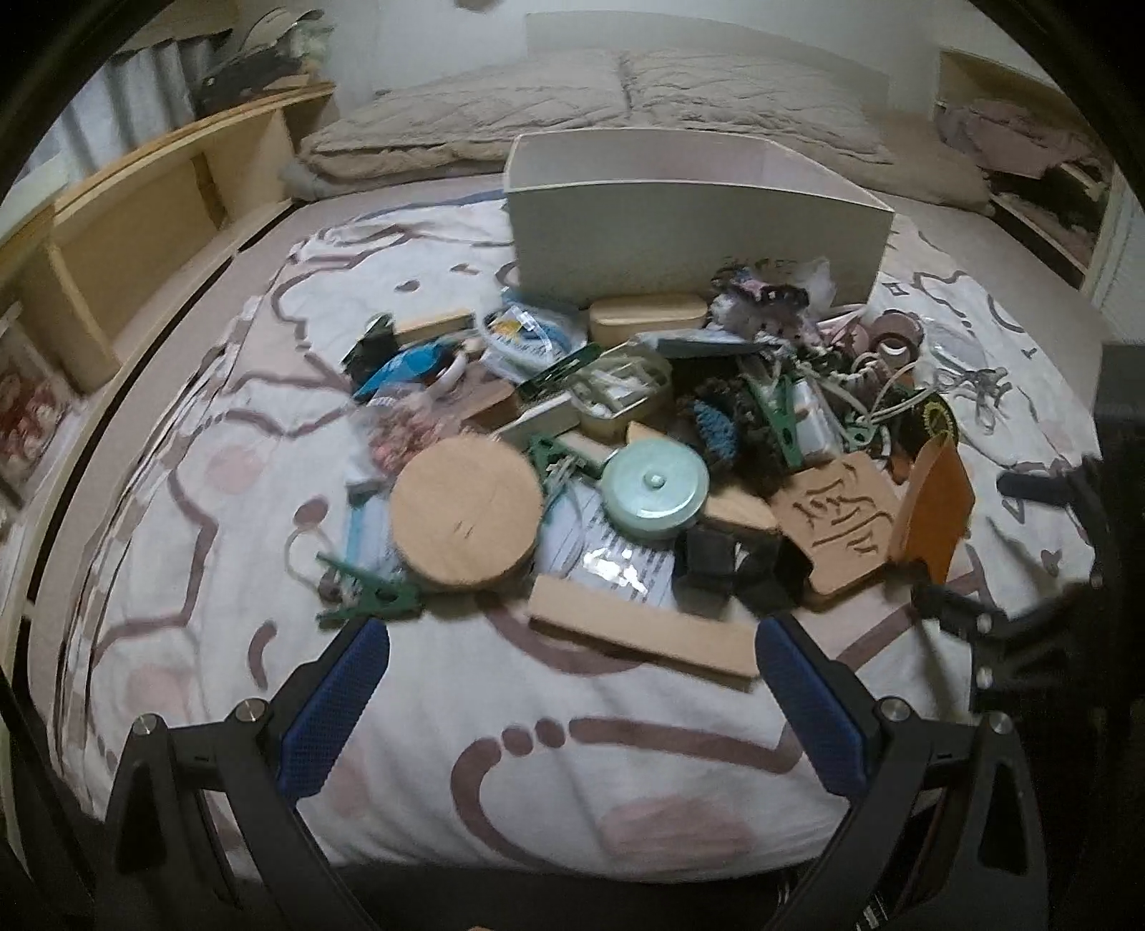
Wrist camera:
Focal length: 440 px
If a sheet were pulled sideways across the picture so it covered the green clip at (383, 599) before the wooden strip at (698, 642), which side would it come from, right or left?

left

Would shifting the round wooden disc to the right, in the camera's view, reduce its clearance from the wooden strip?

yes

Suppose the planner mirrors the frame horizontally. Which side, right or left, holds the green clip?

right

